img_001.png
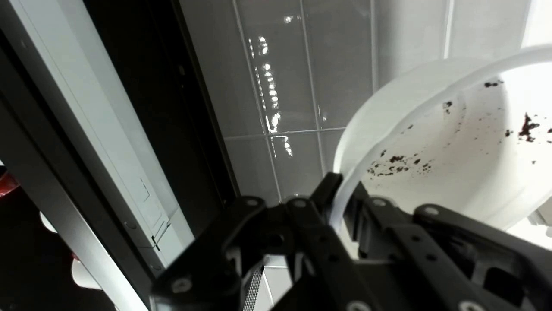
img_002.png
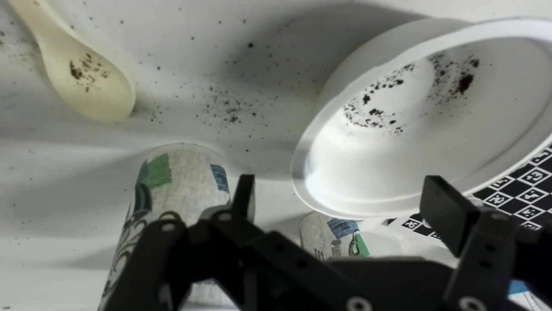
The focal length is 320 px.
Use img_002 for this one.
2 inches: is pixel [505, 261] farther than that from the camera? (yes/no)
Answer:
Yes
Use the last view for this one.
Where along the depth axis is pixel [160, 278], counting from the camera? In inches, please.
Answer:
3.4
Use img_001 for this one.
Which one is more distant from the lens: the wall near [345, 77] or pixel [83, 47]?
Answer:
wall near [345, 77]
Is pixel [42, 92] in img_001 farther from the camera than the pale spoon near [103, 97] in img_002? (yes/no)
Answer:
Yes
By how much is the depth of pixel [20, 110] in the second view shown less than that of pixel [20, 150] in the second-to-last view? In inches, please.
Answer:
3.6
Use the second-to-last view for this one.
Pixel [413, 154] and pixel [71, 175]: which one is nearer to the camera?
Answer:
pixel [413, 154]
